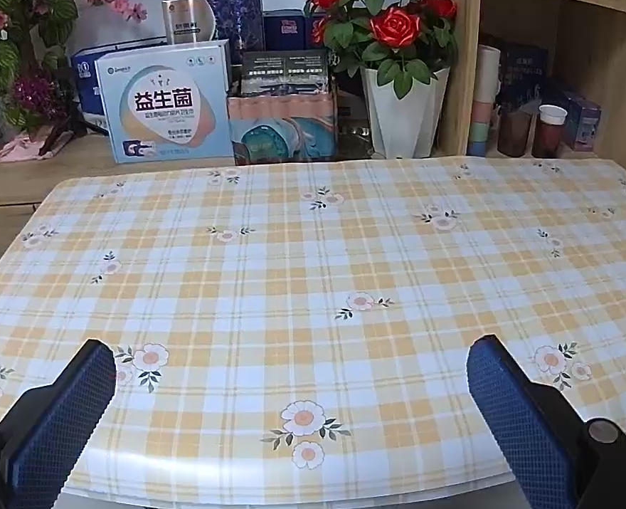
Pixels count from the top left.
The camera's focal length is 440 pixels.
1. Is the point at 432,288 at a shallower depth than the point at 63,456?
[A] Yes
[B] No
B
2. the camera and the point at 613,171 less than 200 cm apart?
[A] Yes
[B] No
A
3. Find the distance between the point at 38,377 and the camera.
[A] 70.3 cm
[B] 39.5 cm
B
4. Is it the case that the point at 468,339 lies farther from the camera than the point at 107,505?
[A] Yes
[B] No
B
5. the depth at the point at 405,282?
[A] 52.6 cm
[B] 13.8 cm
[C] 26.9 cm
A
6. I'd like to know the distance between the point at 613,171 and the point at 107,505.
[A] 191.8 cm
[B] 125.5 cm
B
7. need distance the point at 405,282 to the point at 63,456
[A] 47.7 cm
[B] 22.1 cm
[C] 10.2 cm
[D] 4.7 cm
A
